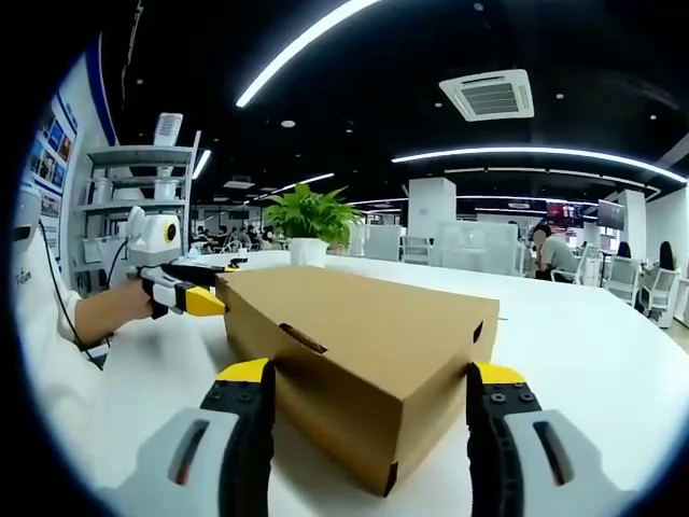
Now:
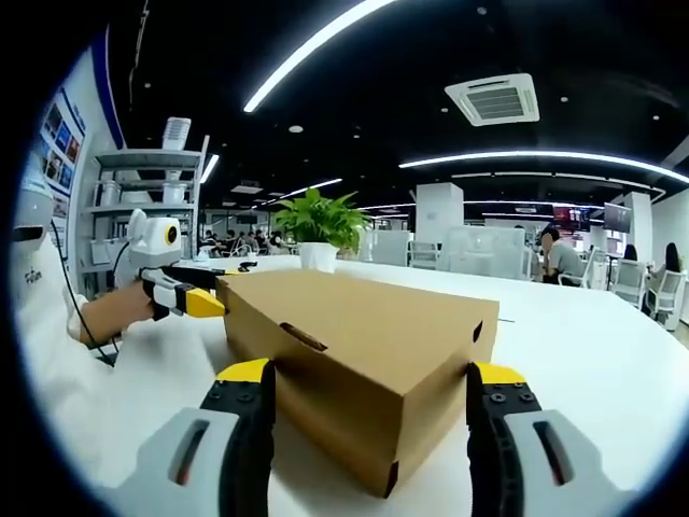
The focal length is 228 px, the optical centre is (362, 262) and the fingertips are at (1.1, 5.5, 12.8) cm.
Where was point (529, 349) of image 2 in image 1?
[523, 349]
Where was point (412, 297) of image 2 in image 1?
[409, 295]
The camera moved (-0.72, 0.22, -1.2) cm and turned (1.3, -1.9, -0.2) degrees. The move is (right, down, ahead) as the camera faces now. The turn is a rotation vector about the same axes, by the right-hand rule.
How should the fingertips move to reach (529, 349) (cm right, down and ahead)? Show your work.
In image 1: (523, 349)
Lens distortion: too large to triangulate
Estimated depth ≈ 24.1 cm
Right of the camera ≈ 23.7 cm
Down from the camera ≈ 12.4 cm
Offset = (right, down, depth) - fingertips = (23.7, 12.4, 24.1) - (1.1, 5.5, 12.8) = (22.6, 6.9, 11.3) cm
Would the fingertips close on that exact spot? no
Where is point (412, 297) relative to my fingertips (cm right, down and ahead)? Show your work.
In image 1: (409, 295)
Lens distortion: small
Without the rotation = (409, 295) rotated by (-1.3, 1.9, 0.2) degrees = (417, 301)
Disparity in x = 417 - 412 = 5 px, too small to triangulate
Estimated depth ≈ 17.1 cm
Right of the camera ≈ 3.9 cm
Down from the camera ≈ 2.7 cm
Offset = (right, down, depth) - fingertips = (3.9, 2.7, 17.1) - (1.1, 5.5, 12.8) = (2.8, -2.8, 4.3) cm
Would the fingertips close on that exact spot? no
